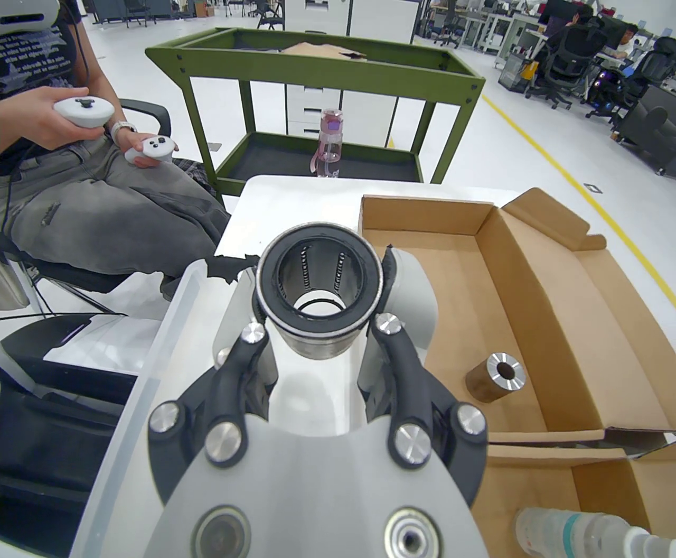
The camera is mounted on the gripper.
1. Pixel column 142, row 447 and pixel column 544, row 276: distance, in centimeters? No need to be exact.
50 centimeters
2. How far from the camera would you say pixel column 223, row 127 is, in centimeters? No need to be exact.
204 centimeters
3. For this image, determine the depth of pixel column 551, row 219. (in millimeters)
400 millimeters
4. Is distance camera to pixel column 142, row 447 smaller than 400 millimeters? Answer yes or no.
yes
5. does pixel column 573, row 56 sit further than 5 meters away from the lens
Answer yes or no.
no
